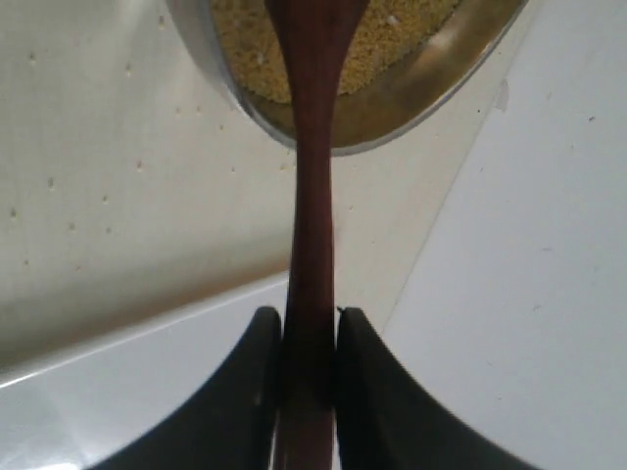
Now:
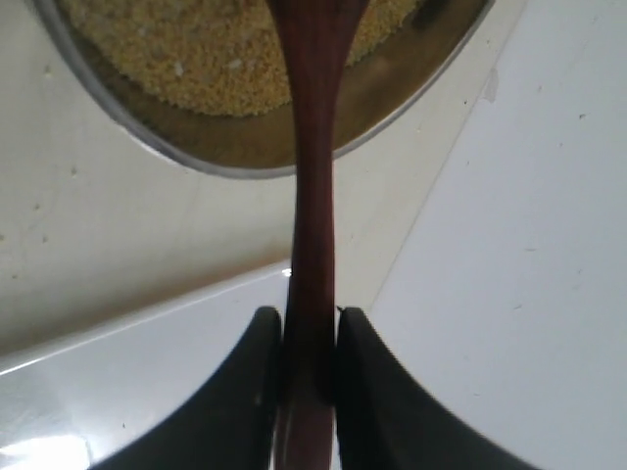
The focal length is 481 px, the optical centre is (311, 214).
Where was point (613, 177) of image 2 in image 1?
[624, 177]
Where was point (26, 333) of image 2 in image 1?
[82, 325]
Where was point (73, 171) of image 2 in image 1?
[139, 165]
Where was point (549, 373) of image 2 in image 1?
[568, 373]
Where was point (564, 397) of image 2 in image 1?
[585, 395]
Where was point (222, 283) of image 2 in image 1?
[257, 283]
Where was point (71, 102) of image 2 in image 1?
[143, 98]
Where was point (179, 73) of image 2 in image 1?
[260, 62]
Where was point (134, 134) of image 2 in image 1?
[240, 106]
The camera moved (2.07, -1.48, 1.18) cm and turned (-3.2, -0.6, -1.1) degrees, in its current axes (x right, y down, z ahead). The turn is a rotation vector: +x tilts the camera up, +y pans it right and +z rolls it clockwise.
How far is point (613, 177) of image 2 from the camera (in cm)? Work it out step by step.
In image 1: (624, 177)
Lens distortion: small
With the camera's turn undone = (624, 177) rotated by (3.2, 0.6, 1.1) degrees = (634, 156)
Shift in x = 634 - 613 = 21 px
Pixels from centre = 634 - 311 = 323 px
Depth = (focal length * move right - pixels from centre * move ahead) / shift = (481 * 2.07 - 323 * 1.18) / 21 = (995.67 - 381.14) / 21 = 614.53 / 21 = 29.3 cm
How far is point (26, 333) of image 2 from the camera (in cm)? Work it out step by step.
In image 1: (82, 325)
Lens distortion: small
With the camera's turn undone = (82, 325) rotated by (3.2, 0.6, 1.1) degrees = (89, 292)
Shift in x = 89 - 26 = 63 px
Pixels from centre = 89 - 311 = -222 px
Depth = (focal length * move right - pixels from centre * move ahead) / shift = (481 * 2.07 - (-222) * 1.18) / 63 = (995.67 - (-261.96)) / 63 = 1257.63 / 63 = 20.0 cm
